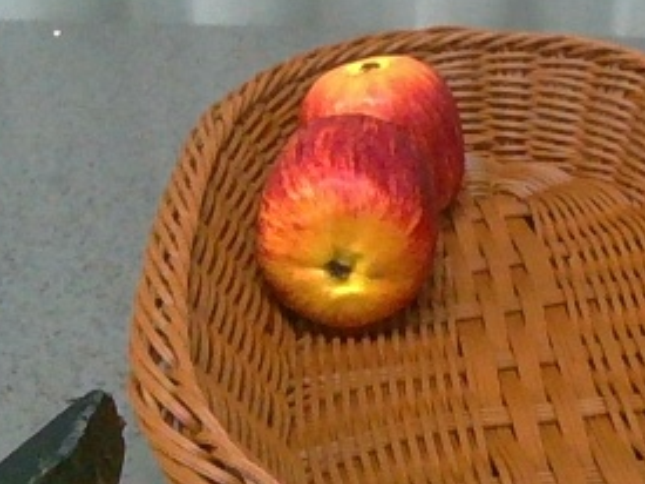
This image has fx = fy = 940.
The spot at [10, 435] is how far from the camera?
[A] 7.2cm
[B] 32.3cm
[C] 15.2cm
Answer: B
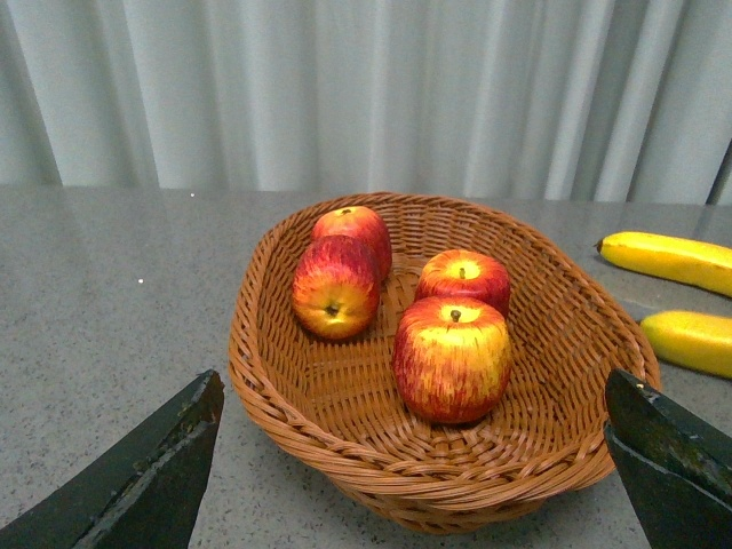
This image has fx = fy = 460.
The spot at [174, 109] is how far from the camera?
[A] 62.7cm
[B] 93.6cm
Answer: A
